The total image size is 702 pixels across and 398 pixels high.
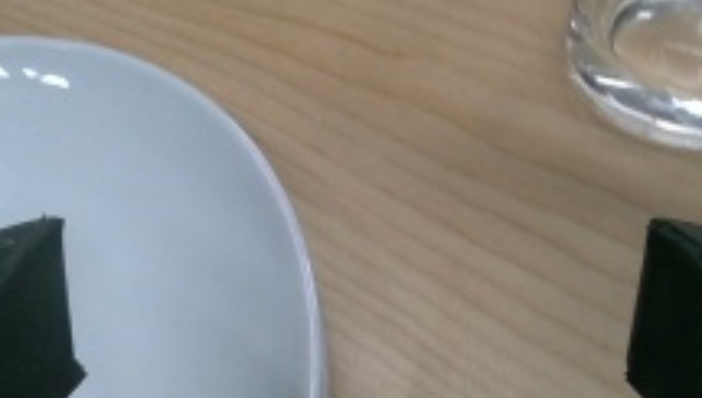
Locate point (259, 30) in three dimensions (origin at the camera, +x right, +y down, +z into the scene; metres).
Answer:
(-0.029, -0.053, 0.224)

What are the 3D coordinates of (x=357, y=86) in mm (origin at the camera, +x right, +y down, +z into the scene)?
(1, -32, 206)

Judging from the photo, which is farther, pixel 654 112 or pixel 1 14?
pixel 1 14

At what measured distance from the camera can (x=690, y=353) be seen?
3.34 inches

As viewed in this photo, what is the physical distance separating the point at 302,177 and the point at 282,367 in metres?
0.066

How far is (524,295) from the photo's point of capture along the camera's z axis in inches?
6.43

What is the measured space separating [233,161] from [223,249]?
21 millimetres

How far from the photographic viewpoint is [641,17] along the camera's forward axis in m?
0.163

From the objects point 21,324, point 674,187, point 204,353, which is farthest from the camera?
point 674,187

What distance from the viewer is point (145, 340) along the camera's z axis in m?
0.155

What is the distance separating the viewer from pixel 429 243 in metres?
0.173

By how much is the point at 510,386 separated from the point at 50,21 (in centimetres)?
18.8

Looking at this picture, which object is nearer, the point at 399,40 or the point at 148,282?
the point at 148,282

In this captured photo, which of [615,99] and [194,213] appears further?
[615,99]

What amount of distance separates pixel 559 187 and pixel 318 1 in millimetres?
101

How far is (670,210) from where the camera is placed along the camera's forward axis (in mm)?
174

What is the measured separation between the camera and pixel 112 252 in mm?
171

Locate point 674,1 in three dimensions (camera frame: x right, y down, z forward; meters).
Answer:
(0.067, -0.041, 0.154)

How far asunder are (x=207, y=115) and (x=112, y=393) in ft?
0.220

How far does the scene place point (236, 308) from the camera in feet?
0.488

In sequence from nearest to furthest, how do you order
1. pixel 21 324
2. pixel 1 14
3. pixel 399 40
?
pixel 21 324
pixel 399 40
pixel 1 14

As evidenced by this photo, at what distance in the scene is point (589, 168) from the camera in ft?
0.601

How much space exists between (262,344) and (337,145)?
0.070 m
